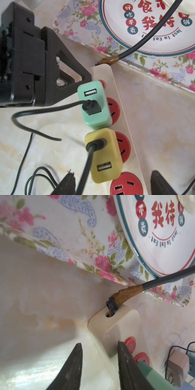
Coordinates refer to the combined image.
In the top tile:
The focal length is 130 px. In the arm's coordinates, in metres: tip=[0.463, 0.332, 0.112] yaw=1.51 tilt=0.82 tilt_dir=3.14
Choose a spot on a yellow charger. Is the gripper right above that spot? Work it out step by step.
Yellow charger: at (104, 154)
Going straight down, the gripper lands at: (114, 177)
Gap right in the picture ≈ -0.009 m
Gap up in the picture ≈ 0.016 m
Picture right, in the arm's axes = (cos(yaw), sin(yaw)) = (cos(1.51), sin(1.51)) = (0.061, 0.998)
Picture up, in the arm's axes = (-sin(yaw), cos(yaw)) = (-0.998, 0.061)
Move = gap right × picture right + gap up × picture up = -0.009 × (0.061, 0.998) + 0.016 × (-0.998, 0.061) = (-0.017, -0.008) m
New position = tip + move = (0.463, 0.332) + (-0.017, -0.008) = (0.446, 0.324) m
Length of the move = √((-0.017)² + (-0.008)²) = 0.019 m
Lined up (within 0.02 m)? 0.019 < 0.02, so yes
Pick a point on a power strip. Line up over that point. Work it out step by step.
Power strip: at (103, 71)
Going straight down, the gripper lands at: (114, 177)
Gap right in the picture ≈ -0.020 m
Gap up in the picture ≈ 0.125 m
Picture right, in the arm's axes = (cos(yaw), sin(yaw)) = (cos(1.51), sin(1.51)) = (0.061, 0.998)
Picture up, in the arm's axes = (-sin(yaw), cos(yaw)) = (-0.998, 0.061)
Move = gap right × picture right + gap up × picture up = -0.020 × (0.061, 0.998) + 0.125 × (-0.998, 0.061) = (-0.126, -0.012) m
New position = tip + move = (0.463, 0.332) + (-0.126, -0.012) = (0.337, 0.320) m
Length of the move = √((-0.126)² + (-0.012)²) = 0.127 m
Already lined up (within 0.02 m)? 0.127 ≥ 0.02, so no
